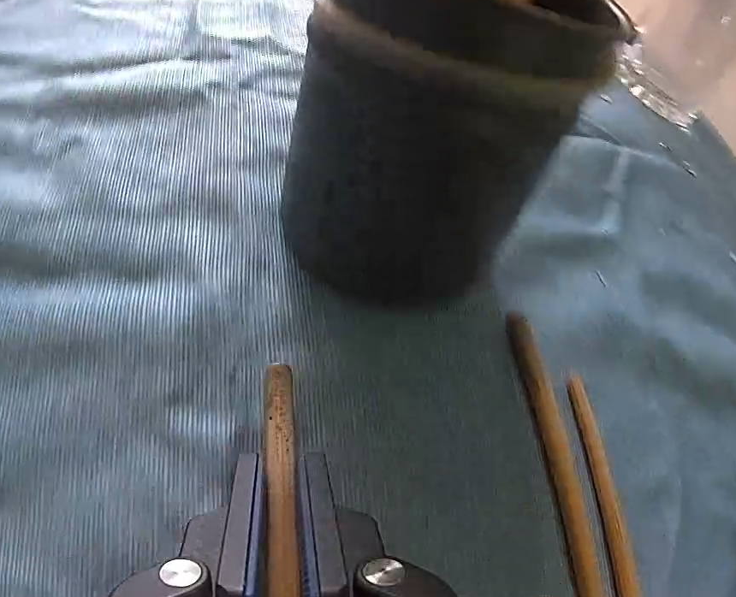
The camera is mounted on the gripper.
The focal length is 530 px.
Question: Estimate how far from the lens the wooden stick at pixel (285, 576) is. Report lengths in centimeters. No need to be exact.
Answer: 11

Question: At what distance from the camera does the dark utensil holder at pixel (441, 106) appear? Report lengths in centimeters. No need to be exact.
Answer: 10

Question: Say whether the surface at (148, 91) is located less than 45 centimeters from the camera that shot this.
Answer: Yes

